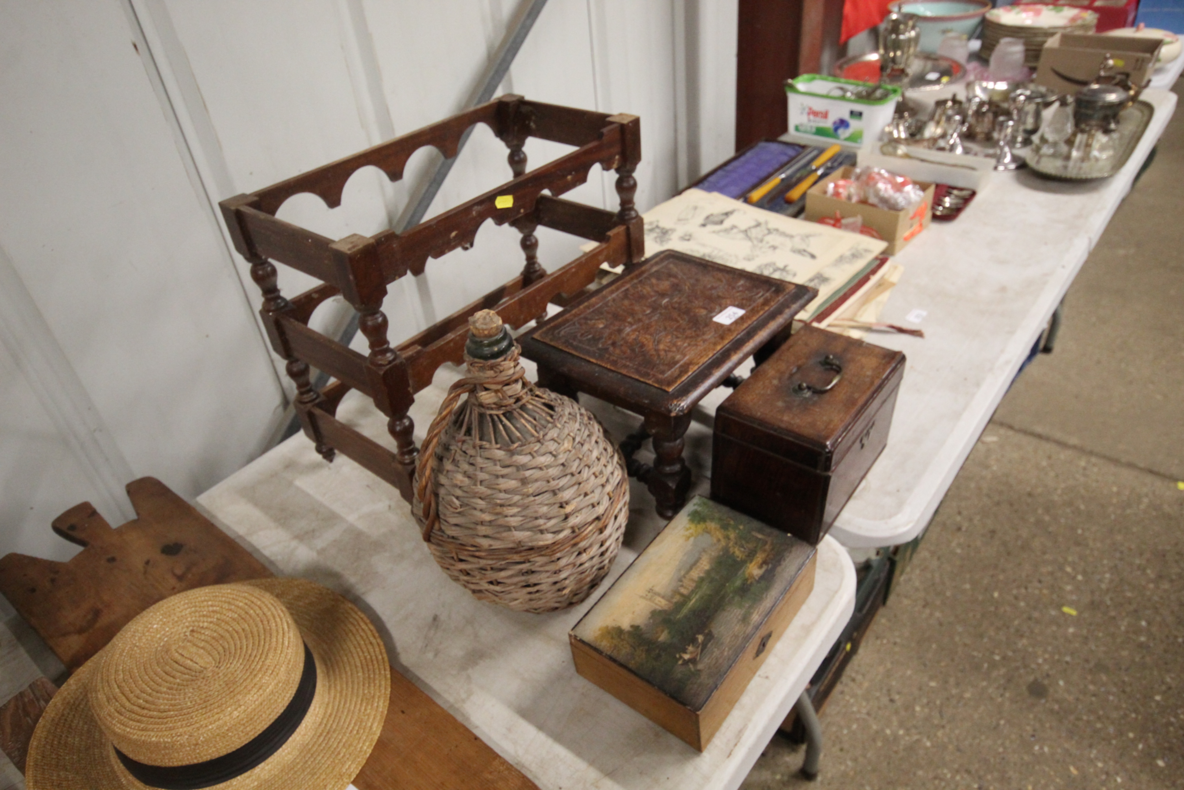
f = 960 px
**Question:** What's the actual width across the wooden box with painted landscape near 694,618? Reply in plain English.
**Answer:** Roughly 0.17 metres.

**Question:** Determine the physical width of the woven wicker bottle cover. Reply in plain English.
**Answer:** I'd say 0.22 metres.

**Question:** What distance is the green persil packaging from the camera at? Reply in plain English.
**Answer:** Approximately 1.92 metres.

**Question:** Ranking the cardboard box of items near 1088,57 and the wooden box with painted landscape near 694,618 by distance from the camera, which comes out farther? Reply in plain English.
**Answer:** The cardboard box of items is farther.

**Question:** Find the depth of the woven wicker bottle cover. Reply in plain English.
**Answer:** About 0.97 metres.

